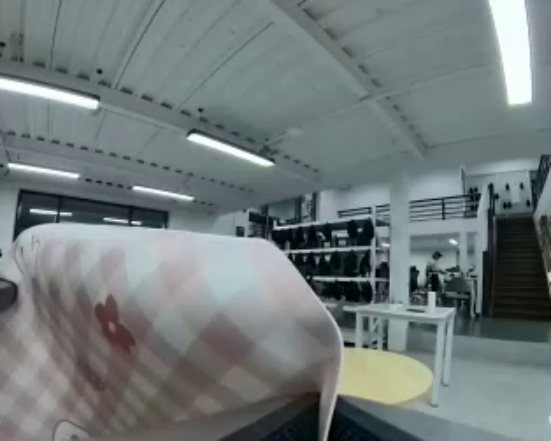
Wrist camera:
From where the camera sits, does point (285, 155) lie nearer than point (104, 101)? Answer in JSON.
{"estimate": false}
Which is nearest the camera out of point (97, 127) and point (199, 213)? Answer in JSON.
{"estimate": "point (97, 127)"}
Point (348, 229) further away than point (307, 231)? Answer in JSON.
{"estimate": false}
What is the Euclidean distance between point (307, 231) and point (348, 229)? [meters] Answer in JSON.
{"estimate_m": 0.80}
